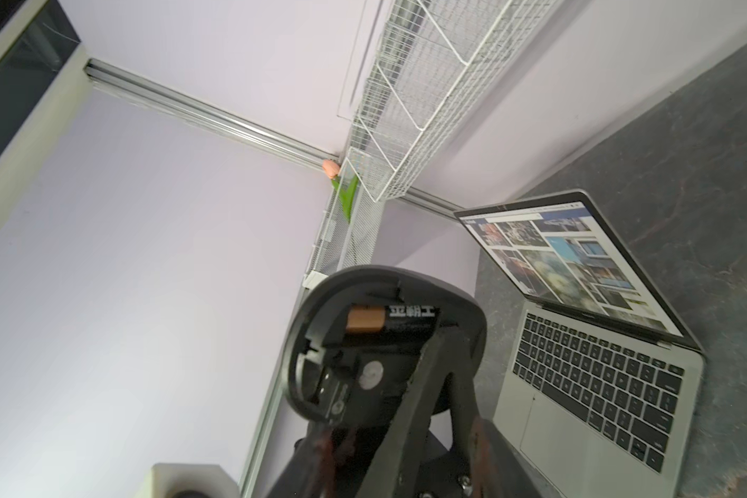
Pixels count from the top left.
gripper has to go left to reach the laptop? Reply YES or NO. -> NO.
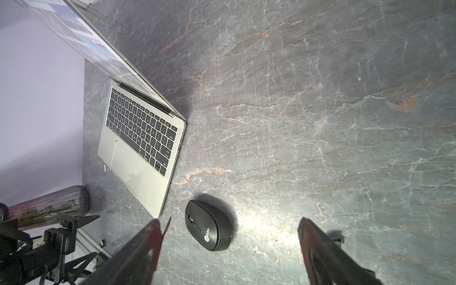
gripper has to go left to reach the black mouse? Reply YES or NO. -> YES.
